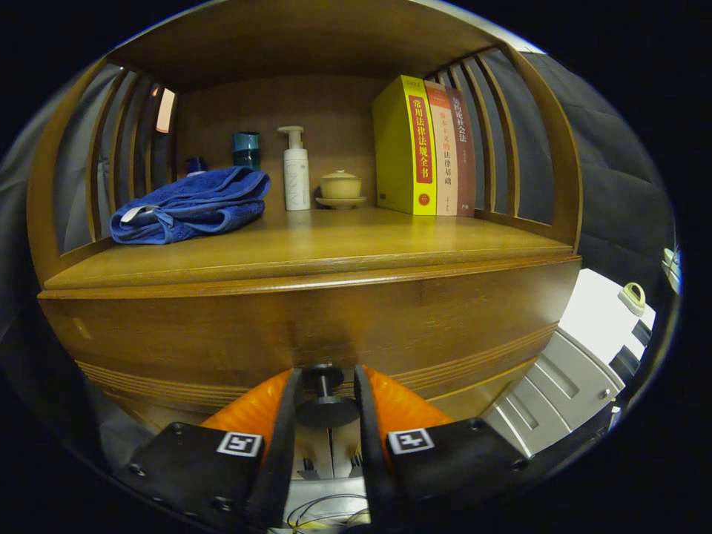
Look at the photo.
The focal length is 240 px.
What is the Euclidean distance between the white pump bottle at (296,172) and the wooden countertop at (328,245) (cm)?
31.3
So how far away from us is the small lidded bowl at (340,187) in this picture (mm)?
397
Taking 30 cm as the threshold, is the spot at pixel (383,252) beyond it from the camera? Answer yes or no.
No.
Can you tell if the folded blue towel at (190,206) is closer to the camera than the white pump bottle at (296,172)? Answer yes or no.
Yes.
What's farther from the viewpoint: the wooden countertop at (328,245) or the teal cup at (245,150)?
teal cup
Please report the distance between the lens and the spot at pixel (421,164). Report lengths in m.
0.328
